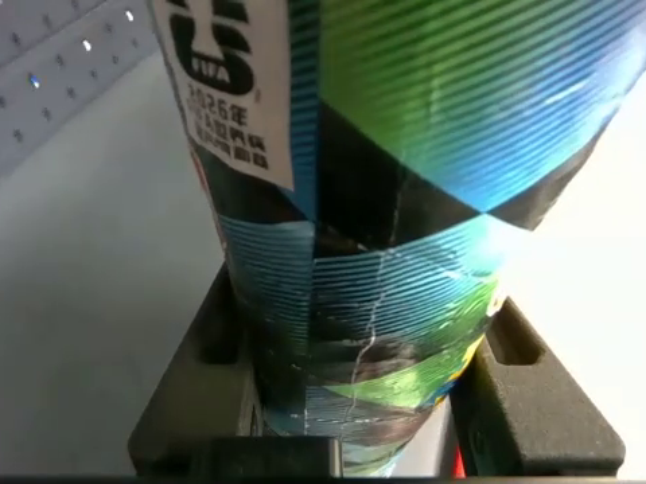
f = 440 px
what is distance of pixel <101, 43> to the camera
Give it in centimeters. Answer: Roughly 32.3 cm from the viewpoint.
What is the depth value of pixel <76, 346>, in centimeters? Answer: It's about 21.2 cm away.
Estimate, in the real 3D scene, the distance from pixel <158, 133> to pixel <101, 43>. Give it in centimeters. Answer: Roughly 8.4 cm.
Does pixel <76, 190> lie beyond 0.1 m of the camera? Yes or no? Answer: yes
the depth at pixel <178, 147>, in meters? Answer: 0.306 m or so.
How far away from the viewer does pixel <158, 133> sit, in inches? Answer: 12.3 in from the camera.
